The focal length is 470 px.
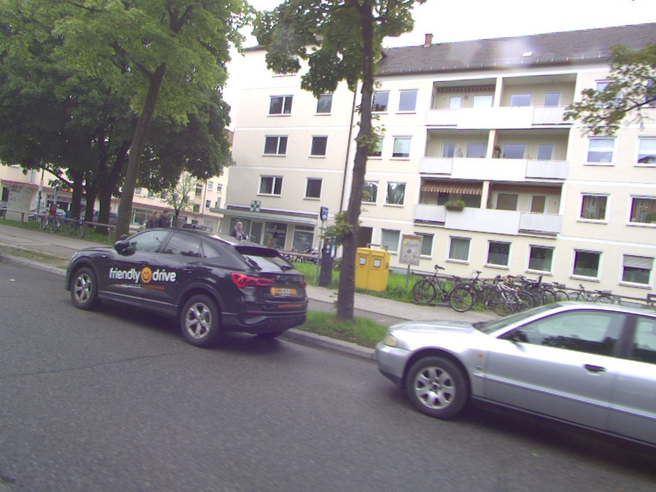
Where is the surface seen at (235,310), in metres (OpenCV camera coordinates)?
(-1.22, 0.83, 6.12)

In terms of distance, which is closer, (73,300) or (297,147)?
(73,300)

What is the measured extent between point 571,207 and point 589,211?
36.1 inches

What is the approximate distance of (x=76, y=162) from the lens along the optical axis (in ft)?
70.2

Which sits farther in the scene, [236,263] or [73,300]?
[73,300]

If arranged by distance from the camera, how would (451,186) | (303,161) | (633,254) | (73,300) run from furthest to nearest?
(303,161) → (451,186) → (633,254) → (73,300)

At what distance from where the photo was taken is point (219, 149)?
21932 mm

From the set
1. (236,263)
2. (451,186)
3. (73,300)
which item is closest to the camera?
(236,263)

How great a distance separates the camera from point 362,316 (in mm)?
10361

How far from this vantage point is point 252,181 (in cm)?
3562

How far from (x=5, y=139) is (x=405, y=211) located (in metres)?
22.1

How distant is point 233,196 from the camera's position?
36381mm

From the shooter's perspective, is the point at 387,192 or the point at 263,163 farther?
the point at 263,163

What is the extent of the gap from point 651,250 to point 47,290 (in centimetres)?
2633

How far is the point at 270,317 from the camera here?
626 cm

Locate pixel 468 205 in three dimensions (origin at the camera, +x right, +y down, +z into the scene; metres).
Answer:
(8.77, -2.44, 29.70)

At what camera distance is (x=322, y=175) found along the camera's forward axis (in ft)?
108

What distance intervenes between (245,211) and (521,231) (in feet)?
62.1

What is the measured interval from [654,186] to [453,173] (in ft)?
32.6

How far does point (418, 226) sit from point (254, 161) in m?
13.9

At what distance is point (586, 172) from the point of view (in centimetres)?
2543

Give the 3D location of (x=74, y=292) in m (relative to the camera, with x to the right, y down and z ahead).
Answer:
(-4.27, 0.75, 7.68)

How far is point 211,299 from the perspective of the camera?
6.24 metres
